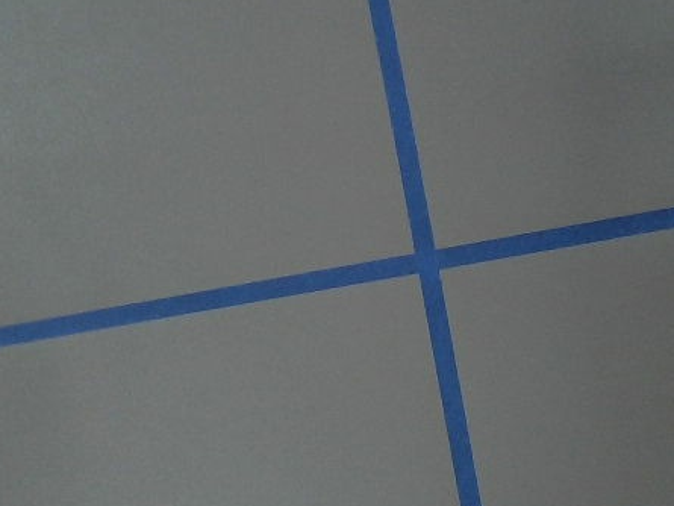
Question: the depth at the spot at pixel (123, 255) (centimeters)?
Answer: It's about 34.3 cm away.

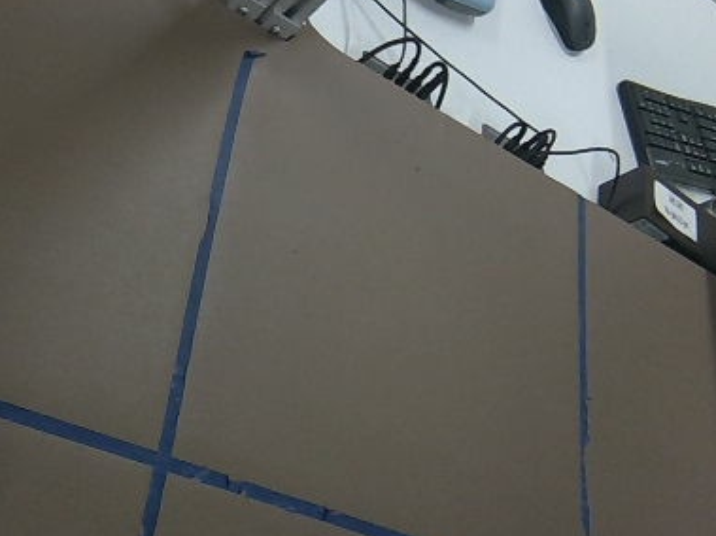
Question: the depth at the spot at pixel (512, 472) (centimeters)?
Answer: It's about 74.7 cm away.

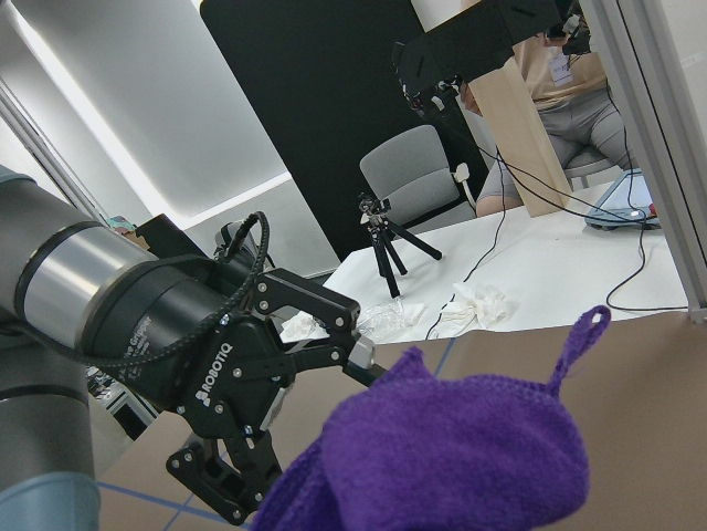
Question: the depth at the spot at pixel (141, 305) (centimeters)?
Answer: It's about 31.4 cm away.

